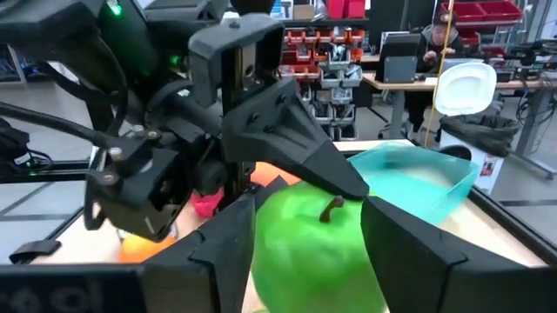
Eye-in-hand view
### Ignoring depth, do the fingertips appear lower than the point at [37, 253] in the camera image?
No.

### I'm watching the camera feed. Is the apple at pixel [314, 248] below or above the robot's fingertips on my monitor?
In the shot, the apple at pixel [314, 248] is below the robot's fingertips.

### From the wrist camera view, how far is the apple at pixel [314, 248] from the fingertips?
Around 26 mm, I'd say.

